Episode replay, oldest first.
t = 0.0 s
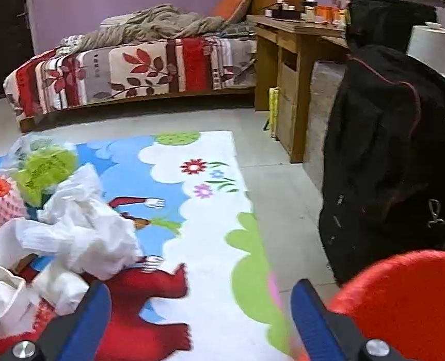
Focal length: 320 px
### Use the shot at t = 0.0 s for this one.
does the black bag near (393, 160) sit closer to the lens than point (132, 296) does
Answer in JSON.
{"estimate": false}

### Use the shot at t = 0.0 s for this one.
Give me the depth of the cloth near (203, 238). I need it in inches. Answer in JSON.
{"estimate_in": 12.8}

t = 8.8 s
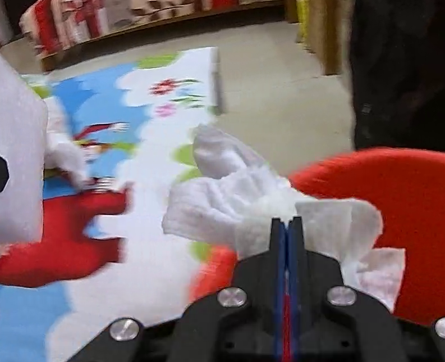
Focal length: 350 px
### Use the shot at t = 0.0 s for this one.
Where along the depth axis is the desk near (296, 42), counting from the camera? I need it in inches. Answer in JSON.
{"estimate_in": 52.8}

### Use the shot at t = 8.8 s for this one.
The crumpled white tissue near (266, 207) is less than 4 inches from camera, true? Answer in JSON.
{"estimate": false}

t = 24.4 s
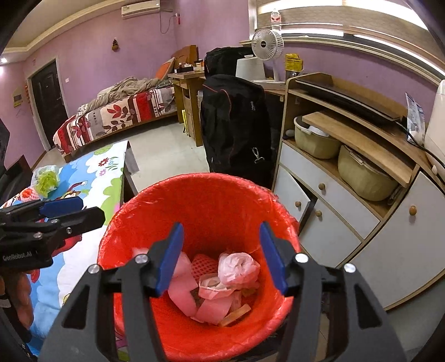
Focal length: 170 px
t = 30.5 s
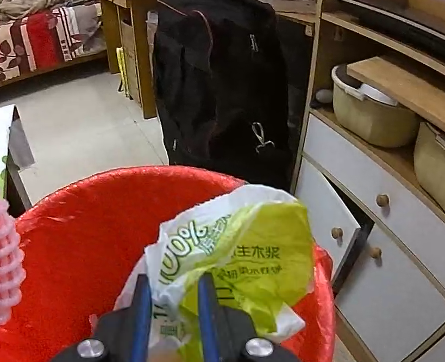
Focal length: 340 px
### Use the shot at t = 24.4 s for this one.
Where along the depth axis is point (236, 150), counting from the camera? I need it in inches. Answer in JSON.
{"estimate_in": 28.4}

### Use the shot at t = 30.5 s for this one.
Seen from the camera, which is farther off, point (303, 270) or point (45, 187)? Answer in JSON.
{"estimate": "point (45, 187)"}

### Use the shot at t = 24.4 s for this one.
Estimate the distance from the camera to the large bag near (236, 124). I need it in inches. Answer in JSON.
{"estimate_in": 25.8}

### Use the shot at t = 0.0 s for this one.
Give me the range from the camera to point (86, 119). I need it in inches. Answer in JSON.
{"estimate_in": 89.9}

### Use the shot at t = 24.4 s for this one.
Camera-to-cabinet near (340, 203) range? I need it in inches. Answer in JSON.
{"estimate_in": 17.9}

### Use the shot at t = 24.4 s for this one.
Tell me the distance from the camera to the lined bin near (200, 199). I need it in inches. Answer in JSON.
{"estimate_in": 11.2}

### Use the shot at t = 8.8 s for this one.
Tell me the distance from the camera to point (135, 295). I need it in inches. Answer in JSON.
{"estimate_in": 9.8}

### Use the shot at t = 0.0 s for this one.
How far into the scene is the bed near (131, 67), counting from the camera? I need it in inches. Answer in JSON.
{"estimate_in": 81.5}

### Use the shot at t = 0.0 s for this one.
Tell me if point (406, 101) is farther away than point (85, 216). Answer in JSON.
{"estimate": true}

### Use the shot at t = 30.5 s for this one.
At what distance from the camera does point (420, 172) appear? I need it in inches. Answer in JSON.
{"estimate_in": 18.8}

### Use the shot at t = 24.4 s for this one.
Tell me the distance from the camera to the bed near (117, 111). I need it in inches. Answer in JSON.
{"estimate_in": 69.2}

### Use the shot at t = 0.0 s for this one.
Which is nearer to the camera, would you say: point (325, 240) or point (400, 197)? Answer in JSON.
{"estimate": "point (400, 197)"}

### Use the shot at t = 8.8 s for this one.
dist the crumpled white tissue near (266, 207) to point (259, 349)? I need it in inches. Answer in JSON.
{"estimate_in": 2.9}

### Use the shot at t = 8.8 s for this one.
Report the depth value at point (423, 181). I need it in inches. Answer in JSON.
{"estimate_in": 9.3}

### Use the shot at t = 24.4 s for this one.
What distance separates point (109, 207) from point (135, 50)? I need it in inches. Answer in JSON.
{"estimate_in": 145.3}

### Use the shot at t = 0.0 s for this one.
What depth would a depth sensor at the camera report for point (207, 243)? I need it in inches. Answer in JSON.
{"estimate_in": 12.6}

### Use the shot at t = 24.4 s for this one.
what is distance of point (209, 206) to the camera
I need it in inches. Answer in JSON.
{"estimate_in": 11.3}

